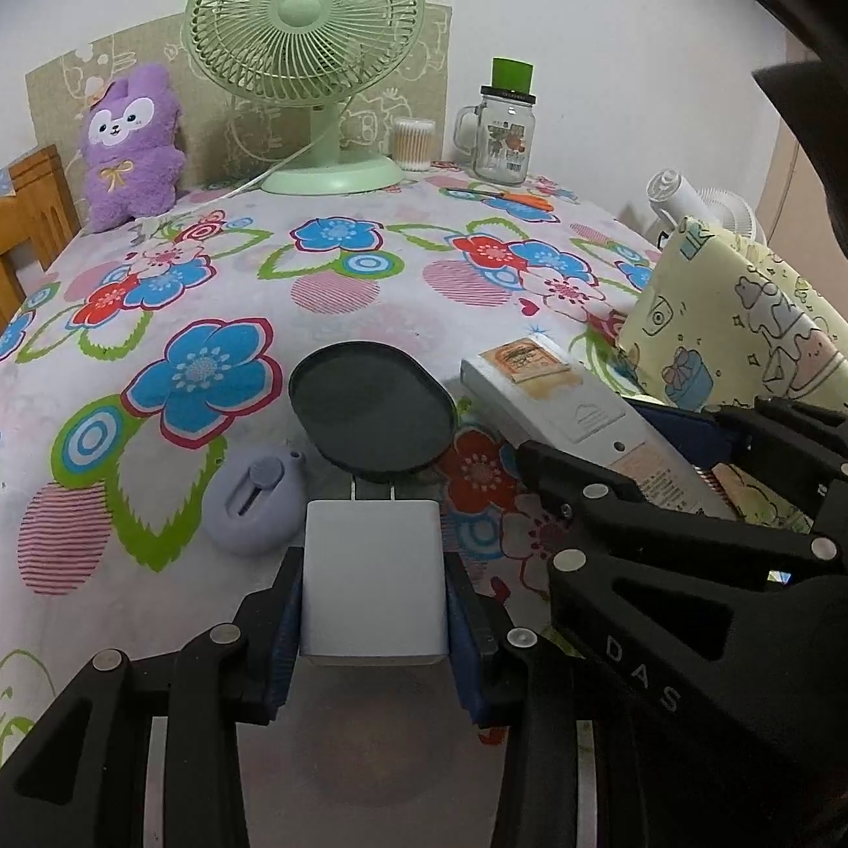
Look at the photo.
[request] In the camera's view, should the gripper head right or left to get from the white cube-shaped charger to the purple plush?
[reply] Left
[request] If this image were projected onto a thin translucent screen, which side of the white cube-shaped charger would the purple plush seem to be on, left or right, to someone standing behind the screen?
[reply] Right
